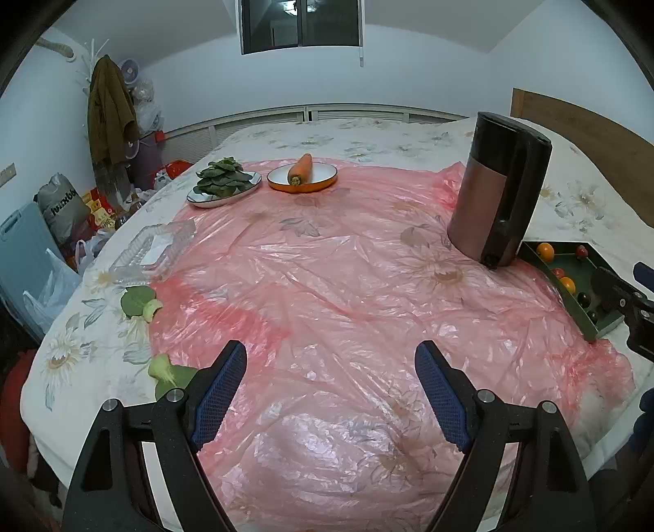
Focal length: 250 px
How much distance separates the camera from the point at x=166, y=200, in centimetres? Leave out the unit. 57.3
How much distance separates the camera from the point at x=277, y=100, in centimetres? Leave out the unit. 158.3
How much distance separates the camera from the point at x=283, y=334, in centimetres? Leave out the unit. 25.0
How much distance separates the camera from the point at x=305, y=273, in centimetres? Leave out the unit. 32.5
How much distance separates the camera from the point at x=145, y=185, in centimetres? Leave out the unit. 151.4
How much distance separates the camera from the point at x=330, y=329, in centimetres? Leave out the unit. 25.5
